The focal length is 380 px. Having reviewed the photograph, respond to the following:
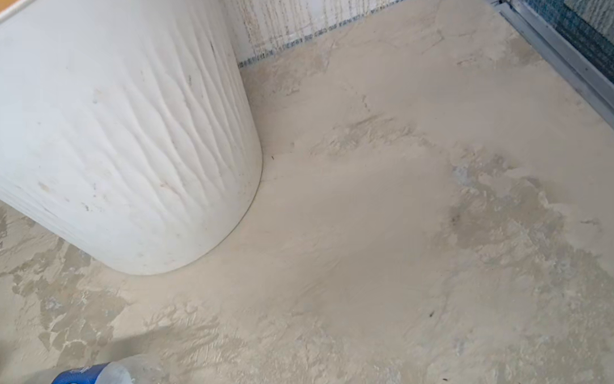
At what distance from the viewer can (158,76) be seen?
0.226 metres

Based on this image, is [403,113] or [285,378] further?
[403,113]

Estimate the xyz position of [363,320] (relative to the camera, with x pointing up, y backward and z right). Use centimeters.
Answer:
(-9.4, -30.0, 4.2)

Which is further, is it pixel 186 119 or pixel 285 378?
pixel 285 378

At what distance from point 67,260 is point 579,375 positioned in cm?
45.6

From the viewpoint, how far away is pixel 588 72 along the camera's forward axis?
45.3 centimetres

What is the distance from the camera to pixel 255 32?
498 mm

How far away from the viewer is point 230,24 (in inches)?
19.05

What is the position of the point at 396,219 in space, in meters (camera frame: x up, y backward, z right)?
(-0.023, -0.344, 0.074)

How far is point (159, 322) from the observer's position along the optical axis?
1.071ft

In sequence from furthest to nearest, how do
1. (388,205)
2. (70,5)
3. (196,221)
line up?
(388,205), (196,221), (70,5)

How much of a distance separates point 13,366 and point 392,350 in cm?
35.5

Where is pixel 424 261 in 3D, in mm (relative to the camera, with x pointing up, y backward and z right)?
(-53, -319, 91)

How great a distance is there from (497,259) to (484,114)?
14.1 centimetres

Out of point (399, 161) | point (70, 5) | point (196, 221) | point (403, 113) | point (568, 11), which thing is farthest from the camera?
point (568, 11)

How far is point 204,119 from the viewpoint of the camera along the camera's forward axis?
27.5 cm

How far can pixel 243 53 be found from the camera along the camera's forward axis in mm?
513

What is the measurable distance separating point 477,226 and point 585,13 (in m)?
0.271

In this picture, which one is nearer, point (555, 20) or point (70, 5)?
point (70, 5)

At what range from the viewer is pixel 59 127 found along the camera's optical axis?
0.200 meters

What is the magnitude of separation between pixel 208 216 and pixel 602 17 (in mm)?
424

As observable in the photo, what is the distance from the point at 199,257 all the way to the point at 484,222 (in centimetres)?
24.7

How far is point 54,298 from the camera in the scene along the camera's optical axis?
0.361 m
